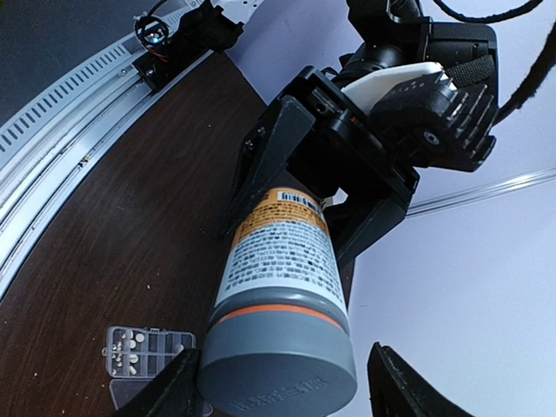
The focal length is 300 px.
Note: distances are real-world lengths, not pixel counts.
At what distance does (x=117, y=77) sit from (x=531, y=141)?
38.18 inches

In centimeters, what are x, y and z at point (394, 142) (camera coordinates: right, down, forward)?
(4.9, -2.8, 12.1)

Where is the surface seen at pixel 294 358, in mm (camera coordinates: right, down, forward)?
(3, 38, 67)

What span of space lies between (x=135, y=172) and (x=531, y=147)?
946 mm

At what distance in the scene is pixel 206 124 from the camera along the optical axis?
51.9cm

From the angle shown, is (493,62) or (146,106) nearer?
(493,62)

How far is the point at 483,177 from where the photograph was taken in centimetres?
74.4

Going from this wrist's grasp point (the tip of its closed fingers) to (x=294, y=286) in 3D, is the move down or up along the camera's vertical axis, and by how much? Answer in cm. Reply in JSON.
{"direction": "up", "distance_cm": 3.0}

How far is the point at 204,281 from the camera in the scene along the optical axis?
1.441ft

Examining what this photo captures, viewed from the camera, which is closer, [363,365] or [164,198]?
[164,198]

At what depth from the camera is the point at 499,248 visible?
0.65 m

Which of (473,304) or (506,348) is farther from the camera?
(473,304)

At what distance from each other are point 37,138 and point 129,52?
0.22 m

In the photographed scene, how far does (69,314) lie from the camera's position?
26.6 cm

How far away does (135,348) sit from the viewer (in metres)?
0.31

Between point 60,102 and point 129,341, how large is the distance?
1.074ft

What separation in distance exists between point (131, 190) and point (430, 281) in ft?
2.44

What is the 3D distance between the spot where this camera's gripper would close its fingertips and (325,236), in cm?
5.7

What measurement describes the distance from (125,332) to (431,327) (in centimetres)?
67.5

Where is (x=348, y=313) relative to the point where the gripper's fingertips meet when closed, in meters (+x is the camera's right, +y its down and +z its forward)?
(0.193, 0.258, 0.718)

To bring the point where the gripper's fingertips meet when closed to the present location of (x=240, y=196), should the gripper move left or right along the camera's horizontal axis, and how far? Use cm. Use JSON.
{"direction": "left", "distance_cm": 2.2}

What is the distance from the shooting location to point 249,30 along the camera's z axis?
0.62 meters

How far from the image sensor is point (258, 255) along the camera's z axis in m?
0.10

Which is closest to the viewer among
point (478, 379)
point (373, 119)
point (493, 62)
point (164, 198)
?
point (373, 119)

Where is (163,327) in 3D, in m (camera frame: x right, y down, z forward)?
(-0.164, 0.167, 0.362)

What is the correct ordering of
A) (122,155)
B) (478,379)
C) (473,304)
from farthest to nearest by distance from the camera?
(473,304)
(478,379)
(122,155)

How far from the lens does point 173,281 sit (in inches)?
15.59
